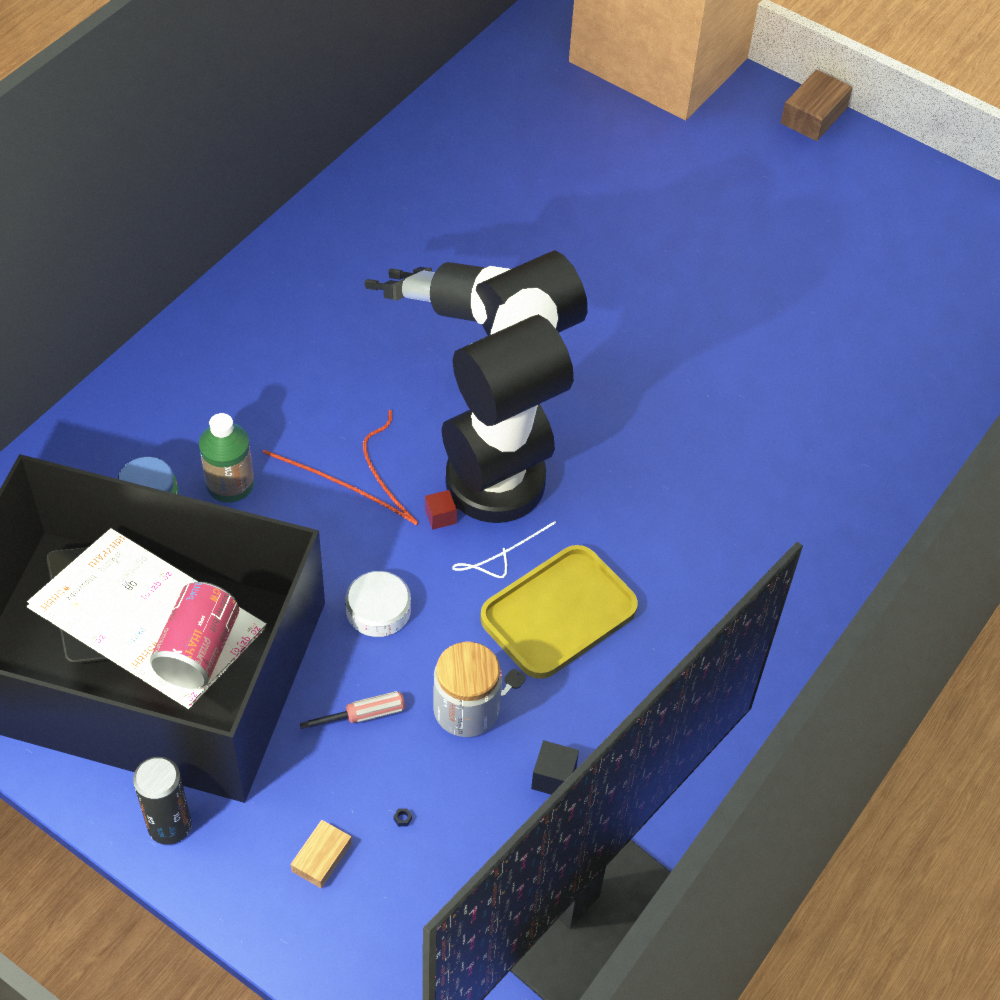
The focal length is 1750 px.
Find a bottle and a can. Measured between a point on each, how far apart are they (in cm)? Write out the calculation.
Bottle: pixel (226, 460), depth ~ 231.1 cm
Can: pixel (194, 635), depth ~ 204.2 cm
Difference across the image ~ 21.1 cm
Depth difference = 231.1 - 204.2 = 26.9 cm
Straight-line distance = sqrt(difference across the image**2 + depth difference**2) = sqrt(21.1**2 + 26.9**2) = 34.2 cm
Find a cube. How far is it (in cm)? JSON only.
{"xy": [553, 766], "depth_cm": 212.2}
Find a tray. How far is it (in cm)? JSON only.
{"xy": [558, 611], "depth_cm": 230.2}
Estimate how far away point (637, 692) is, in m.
2.24
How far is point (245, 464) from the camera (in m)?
2.34
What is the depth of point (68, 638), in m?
2.19
